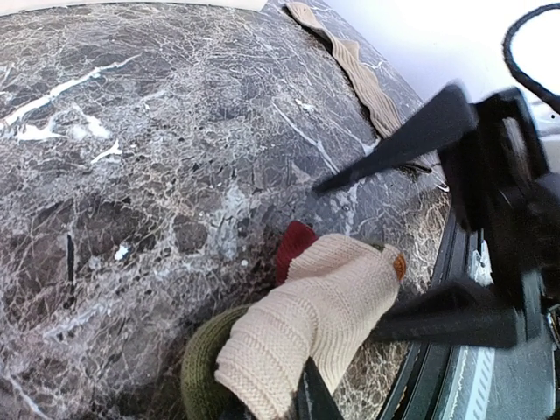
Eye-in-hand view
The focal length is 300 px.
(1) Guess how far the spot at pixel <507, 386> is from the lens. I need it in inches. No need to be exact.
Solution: 8 inches
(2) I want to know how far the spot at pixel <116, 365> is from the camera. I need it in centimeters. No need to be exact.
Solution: 8 centimeters
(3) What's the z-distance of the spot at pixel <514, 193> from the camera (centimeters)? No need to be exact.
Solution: 10 centimeters
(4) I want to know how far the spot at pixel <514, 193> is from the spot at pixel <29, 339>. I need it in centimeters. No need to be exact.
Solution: 18 centimeters
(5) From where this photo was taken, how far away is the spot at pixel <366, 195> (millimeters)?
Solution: 212 millimeters
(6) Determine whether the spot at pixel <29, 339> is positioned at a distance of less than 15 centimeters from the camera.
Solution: yes
